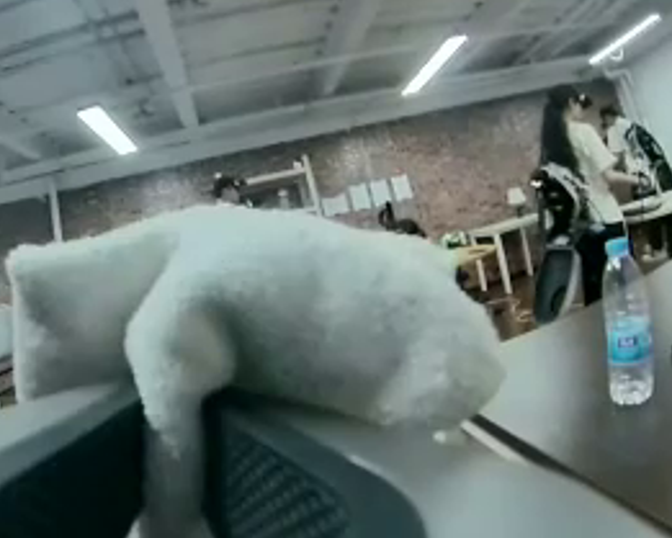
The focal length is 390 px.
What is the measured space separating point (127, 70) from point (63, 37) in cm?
79.6

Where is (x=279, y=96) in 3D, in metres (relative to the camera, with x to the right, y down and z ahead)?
(-0.575, -2.008, 4.293)

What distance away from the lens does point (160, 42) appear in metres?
2.144

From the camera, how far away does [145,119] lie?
146.24 inches

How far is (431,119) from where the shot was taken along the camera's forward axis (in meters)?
4.969

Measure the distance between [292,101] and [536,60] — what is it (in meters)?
3.395

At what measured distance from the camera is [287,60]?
11.926ft

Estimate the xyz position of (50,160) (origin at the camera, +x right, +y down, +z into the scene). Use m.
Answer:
(-3.156, -1.148, 3.441)

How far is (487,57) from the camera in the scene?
15.429ft

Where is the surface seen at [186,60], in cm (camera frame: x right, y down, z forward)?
(-125.5, -188.6, 300.4)

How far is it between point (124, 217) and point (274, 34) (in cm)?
267.4

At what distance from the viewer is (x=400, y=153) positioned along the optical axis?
4.868m

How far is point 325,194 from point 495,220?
7.311 ft

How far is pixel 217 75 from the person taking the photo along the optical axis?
3.504m

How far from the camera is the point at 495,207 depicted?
203.53 inches

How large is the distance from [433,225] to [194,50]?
341.6cm

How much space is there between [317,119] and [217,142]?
1.250 m

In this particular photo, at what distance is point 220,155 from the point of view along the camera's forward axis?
4305 mm
